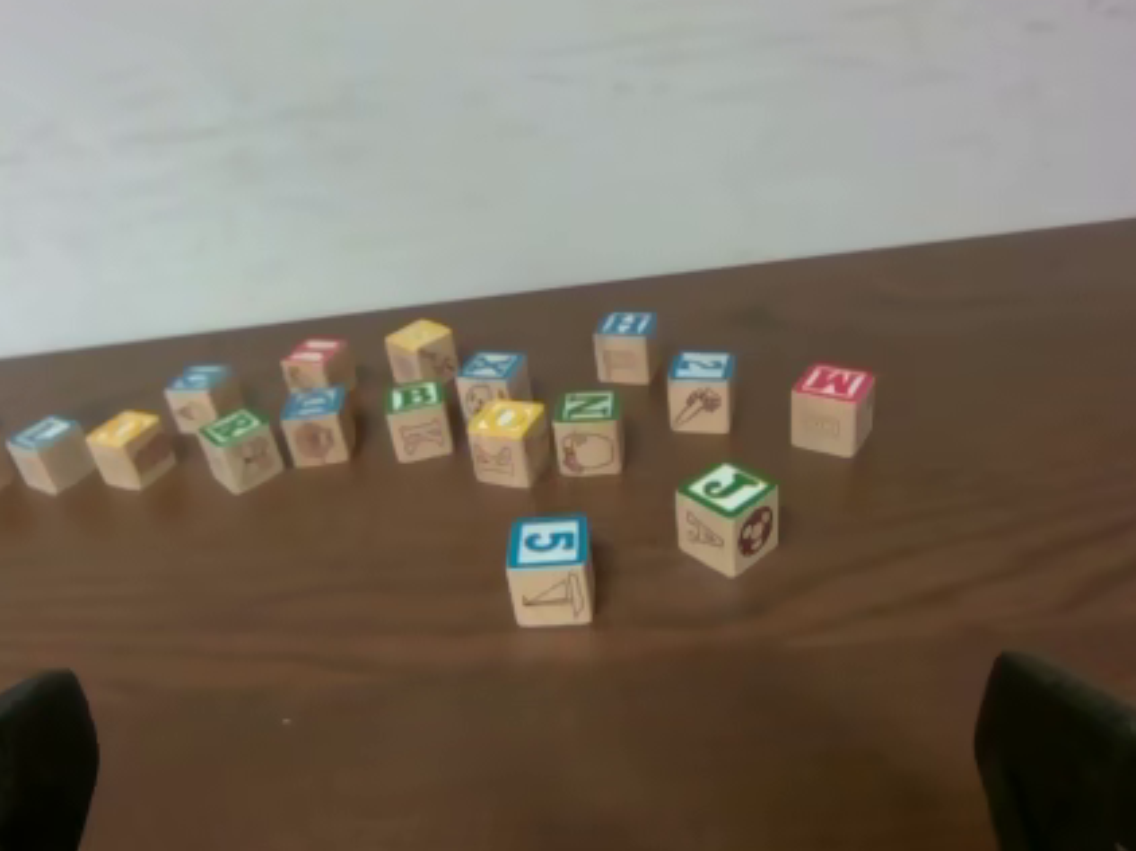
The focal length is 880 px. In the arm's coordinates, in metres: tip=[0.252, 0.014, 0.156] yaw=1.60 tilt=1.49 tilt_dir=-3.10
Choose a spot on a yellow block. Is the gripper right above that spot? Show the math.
Yellow block: pixel (507, 418)
Spot straight below the gripper: below the picture
Error right in the picture ≈ -0.028 m
Error up in the picture ≈ 0.296 m
Picture right, in the arm's axes = (cos(yaw), sin(yaw)) = (cos(1.60), sin(1.60)) = (-0.029, 1.000)
Picture up, in the arm's axes = (-sin(yaw), cos(yaw)) = (-1.000, -0.029)
Move = error right × picture right + error up × picture up = -0.028 × (-0.029, 1.000) + 0.296 × (-1.000, -0.029) = (-0.295, -0.037) m
Target = tip + move = (0.252, 0.014) + (-0.295, -0.037) = (-0.043, -0.023) m
Length of the move = √((-0.295)² + (-0.037)²) = 0.297 m
Lined up (within 0.02 m)? 0.297 ≥ 0.02, so no
